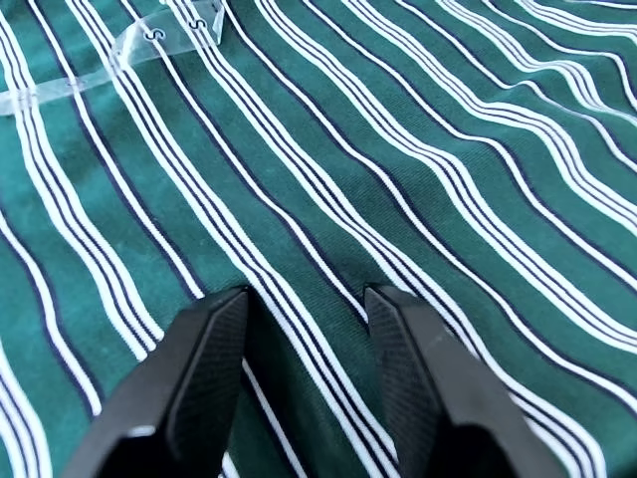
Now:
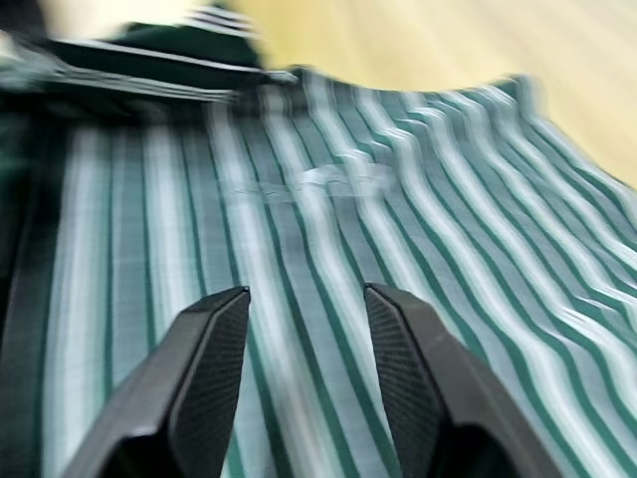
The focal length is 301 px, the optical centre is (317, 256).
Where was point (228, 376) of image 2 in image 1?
on the gripper
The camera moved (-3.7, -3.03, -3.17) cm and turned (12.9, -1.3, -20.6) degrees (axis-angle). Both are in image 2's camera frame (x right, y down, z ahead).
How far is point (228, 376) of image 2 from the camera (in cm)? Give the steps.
Same point in image 1: it moves with the camera, so can't triangulate
Depth ~ 7.7 cm
